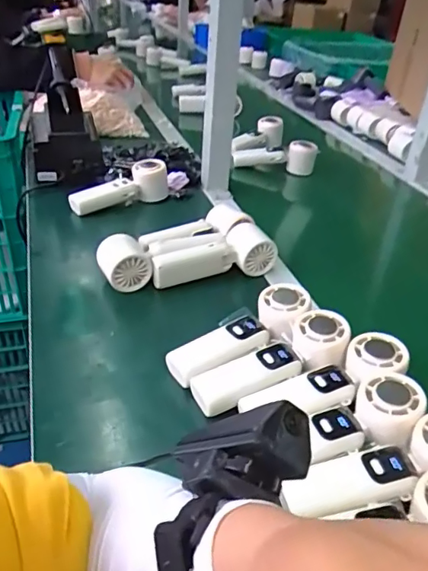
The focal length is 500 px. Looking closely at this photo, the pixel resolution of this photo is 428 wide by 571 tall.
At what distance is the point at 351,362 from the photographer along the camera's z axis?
0.466m

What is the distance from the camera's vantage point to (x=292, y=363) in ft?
1.562

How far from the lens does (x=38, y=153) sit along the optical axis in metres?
0.885

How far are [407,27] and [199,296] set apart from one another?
1.027 m

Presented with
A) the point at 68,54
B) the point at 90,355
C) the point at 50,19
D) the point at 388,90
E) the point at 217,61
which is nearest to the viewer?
the point at 90,355

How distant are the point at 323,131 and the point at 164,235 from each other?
893 mm

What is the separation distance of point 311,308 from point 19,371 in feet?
3.132

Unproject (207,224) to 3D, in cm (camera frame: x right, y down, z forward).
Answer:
(-0.9, -8.5, 69.8)

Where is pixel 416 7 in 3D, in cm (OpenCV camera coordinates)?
(47.7, -65.1, 119.2)

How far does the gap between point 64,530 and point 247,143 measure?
956 millimetres

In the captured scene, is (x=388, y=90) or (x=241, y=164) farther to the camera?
(x=388, y=90)

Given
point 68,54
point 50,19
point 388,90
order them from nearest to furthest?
1. point 68,54
2. point 388,90
3. point 50,19

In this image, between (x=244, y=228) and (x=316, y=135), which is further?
(x=316, y=135)

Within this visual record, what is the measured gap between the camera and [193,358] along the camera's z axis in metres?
0.491

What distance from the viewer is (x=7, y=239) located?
3.374 feet

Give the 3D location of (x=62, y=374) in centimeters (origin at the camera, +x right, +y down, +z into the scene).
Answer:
(-15.2, 9.0, 49.7)

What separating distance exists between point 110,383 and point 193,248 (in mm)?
223

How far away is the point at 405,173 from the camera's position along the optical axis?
1.035 meters

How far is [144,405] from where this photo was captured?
468 mm

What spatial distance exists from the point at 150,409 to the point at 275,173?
0.715 meters

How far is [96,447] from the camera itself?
1.403 feet

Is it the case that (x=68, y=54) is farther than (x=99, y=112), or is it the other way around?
(x=68, y=54)

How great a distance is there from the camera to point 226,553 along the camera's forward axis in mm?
181
